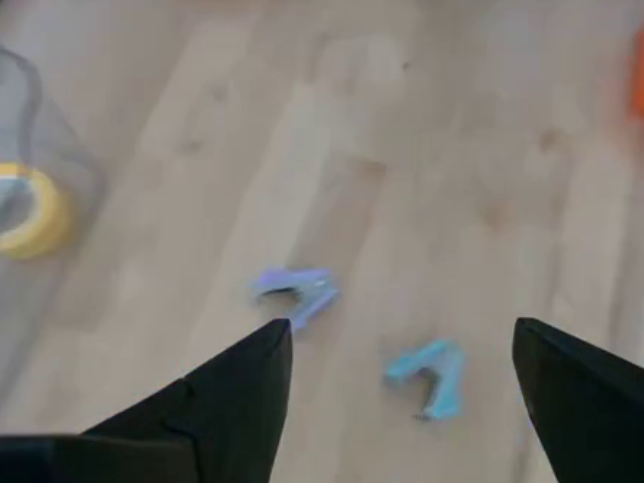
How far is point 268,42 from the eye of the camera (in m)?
0.396

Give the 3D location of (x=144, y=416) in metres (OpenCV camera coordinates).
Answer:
(-0.024, 0.024, 0.064)

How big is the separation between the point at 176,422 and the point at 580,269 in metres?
0.347

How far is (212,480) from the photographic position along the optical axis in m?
0.066

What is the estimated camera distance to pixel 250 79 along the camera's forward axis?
38.6 cm

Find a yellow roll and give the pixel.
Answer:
[13, 210]

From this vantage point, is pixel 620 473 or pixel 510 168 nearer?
pixel 620 473

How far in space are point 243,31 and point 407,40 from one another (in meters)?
0.138

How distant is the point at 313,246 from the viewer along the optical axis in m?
0.344

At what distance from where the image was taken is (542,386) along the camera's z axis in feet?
0.289

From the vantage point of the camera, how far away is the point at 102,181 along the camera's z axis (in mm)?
360

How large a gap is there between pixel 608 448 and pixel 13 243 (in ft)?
1.143

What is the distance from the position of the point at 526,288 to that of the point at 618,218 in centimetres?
9.7

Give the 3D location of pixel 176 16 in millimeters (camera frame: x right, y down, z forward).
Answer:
(-120, -187, 404)

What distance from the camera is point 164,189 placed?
0.358 metres

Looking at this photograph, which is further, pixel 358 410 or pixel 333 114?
pixel 333 114

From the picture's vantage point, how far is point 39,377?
1.043 feet

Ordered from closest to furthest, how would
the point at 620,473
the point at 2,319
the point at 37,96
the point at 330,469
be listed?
the point at 620,473 < the point at 330,469 < the point at 2,319 < the point at 37,96
